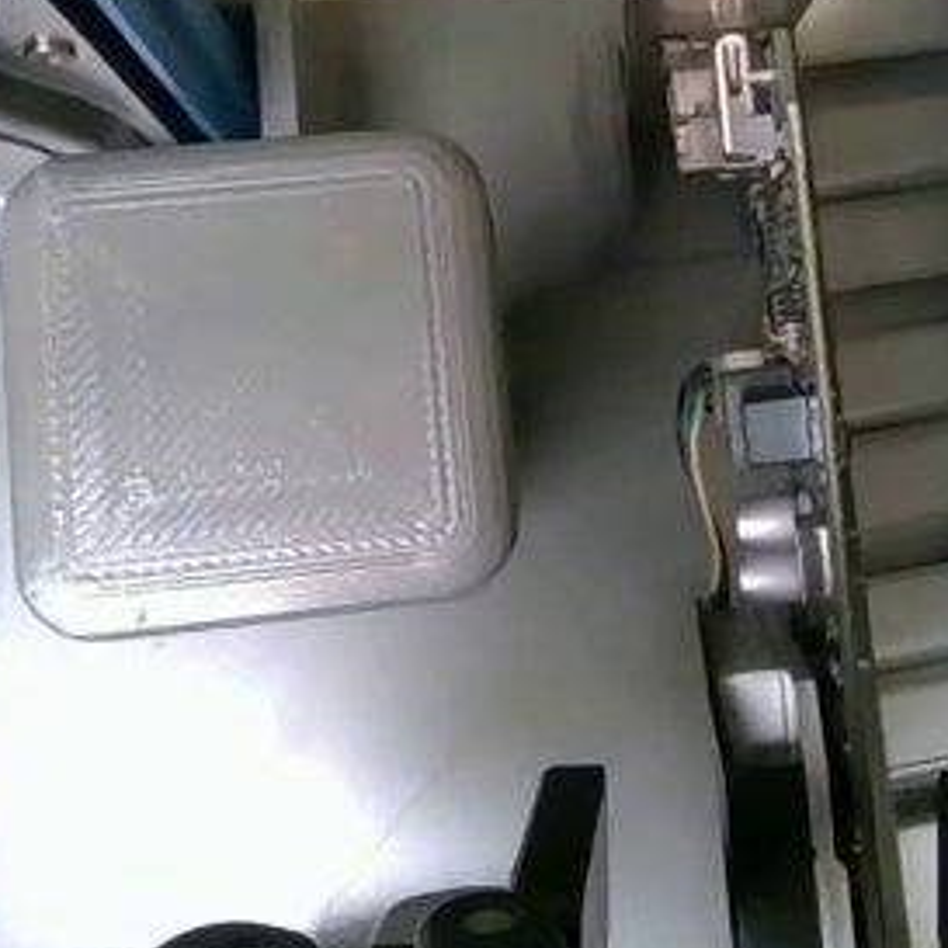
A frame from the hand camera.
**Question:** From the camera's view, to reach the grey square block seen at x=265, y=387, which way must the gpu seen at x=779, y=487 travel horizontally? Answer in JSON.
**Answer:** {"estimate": "left"}

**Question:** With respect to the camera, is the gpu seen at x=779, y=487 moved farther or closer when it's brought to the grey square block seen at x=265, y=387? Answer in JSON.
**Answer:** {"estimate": "closer"}

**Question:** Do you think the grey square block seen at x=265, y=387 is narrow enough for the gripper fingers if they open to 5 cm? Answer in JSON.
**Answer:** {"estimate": true}

